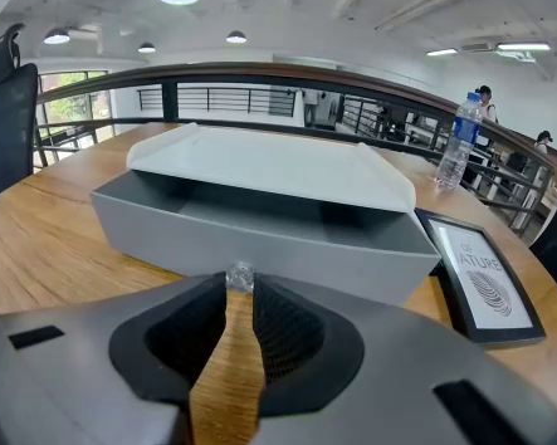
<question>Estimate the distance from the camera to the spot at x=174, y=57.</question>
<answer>380.4 cm</answer>
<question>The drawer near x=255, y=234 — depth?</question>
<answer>12.0 cm</answer>
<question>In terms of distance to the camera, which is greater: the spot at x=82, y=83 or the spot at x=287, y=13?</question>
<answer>the spot at x=287, y=13</answer>
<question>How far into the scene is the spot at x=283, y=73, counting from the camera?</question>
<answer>53.0 cm</answer>
